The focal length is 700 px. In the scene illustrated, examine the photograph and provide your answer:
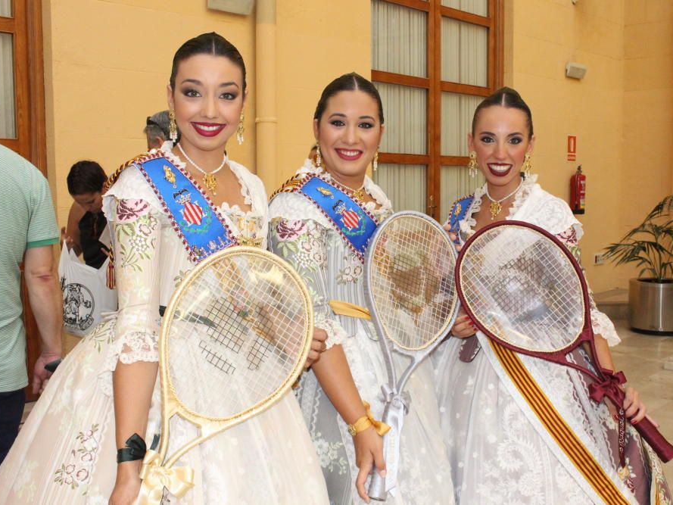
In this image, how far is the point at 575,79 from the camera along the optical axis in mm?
7617

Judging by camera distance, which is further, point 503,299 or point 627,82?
point 627,82

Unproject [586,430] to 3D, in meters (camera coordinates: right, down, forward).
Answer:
(0.67, 0.48, 1.87)

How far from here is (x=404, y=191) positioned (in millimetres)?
6241

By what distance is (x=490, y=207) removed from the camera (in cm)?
221

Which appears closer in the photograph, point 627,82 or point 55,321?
point 55,321

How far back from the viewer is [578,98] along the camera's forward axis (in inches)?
304

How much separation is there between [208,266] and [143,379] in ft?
0.78

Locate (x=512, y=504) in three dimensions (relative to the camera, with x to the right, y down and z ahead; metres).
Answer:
(0.46, 0.66, 1.83)

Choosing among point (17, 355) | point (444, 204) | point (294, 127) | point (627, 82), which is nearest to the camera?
point (17, 355)

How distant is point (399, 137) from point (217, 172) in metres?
4.69

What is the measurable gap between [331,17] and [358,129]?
355 cm

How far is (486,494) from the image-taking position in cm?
183

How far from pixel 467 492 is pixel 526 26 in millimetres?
6063

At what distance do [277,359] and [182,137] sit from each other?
1.84 feet

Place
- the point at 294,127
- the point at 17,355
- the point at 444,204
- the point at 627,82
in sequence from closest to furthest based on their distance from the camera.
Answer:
the point at 17,355 → the point at 294,127 → the point at 444,204 → the point at 627,82

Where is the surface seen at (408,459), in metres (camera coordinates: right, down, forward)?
(0.17, 0.49, 1.66)

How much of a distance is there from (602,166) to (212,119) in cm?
743

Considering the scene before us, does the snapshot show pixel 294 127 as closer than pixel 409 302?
No

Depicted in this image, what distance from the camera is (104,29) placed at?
3907mm

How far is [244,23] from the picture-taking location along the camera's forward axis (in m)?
4.54

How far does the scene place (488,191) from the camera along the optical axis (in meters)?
2.24

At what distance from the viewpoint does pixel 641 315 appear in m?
6.66
